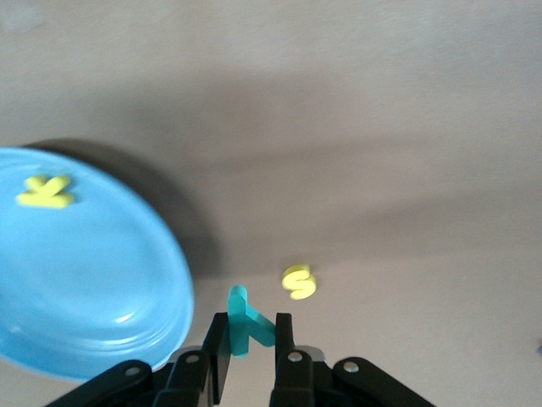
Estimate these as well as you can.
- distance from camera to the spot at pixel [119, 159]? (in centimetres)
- 21 centimetres
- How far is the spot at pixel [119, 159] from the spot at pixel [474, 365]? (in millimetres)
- 319 millimetres
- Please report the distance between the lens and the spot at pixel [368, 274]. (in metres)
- 0.24 metres
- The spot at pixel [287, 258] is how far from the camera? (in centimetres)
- 24 centimetres
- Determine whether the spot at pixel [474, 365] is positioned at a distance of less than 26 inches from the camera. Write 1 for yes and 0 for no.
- 1
